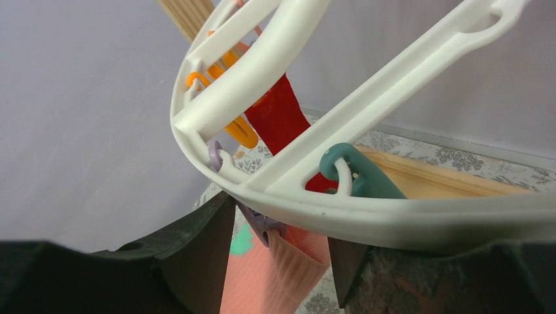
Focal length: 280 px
pixel (72, 19) range from camera ... 0.549 meters
viewer distance to pixel (21, 220) ... 0.584 meters
pixel (383, 271) depth ... 0.063 meters
distance between pixel (258, 84) and pixel (386, 248) ... 0.102 meters
shallower of pixel (386, 248) and pixel (512, 157) ... pixel (386, 248)
depth of pixel (258, 84) ... 0.143 meters
